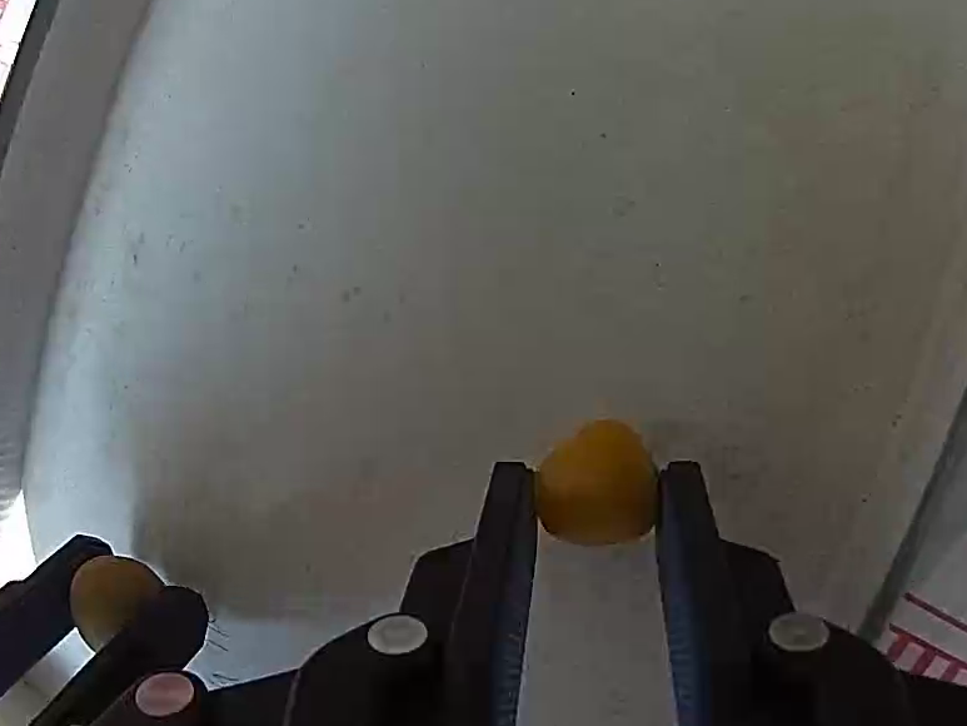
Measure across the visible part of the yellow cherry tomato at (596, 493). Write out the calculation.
Real size ≈ 2.0 cm
Opposite edges: (596, 421), (596, 545)
Size in the image = 545 − 421 = 124 px
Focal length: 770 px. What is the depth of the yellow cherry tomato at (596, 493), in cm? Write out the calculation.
Depth = focal length × real size / size in the image = 770 × 2.0 / 124 = 12.4 cm
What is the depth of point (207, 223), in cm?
16.3
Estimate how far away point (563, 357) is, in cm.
14.2
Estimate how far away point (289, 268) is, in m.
0.157
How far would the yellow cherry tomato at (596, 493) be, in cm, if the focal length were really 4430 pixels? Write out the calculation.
Depth = focal length × real size / size in the image = 4430 × 2.0 / 124 = 71.5 cm
